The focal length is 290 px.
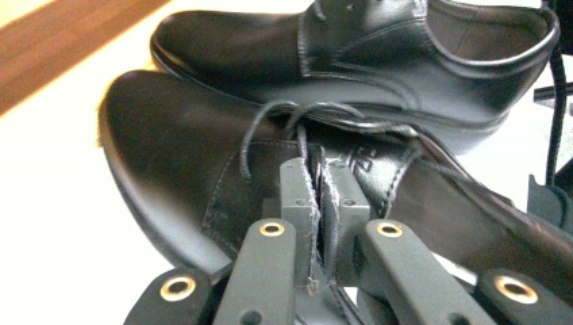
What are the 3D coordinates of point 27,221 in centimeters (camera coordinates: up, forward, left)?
(-3.8, 18.7, 16.7)

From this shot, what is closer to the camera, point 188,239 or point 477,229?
point 477,229

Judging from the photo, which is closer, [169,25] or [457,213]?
[457,213]

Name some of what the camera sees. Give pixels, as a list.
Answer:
- thin black lace (256,121)

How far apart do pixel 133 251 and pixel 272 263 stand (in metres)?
0.159

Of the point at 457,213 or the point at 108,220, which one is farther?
the point at 108,220

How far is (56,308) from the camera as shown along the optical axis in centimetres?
16.6

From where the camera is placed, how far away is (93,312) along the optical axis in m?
0.167

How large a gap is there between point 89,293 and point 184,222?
85mm

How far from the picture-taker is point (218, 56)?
0.219 metres

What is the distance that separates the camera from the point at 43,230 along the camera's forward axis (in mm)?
185

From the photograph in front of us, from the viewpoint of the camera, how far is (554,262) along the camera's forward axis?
0.087 metres

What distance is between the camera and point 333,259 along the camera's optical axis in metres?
0.082

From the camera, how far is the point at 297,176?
0.306 ft

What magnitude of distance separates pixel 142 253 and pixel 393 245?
17.0cm

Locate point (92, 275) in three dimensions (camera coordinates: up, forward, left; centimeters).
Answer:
(-6.8, 17.6, 11.7)

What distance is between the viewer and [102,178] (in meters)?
0.207
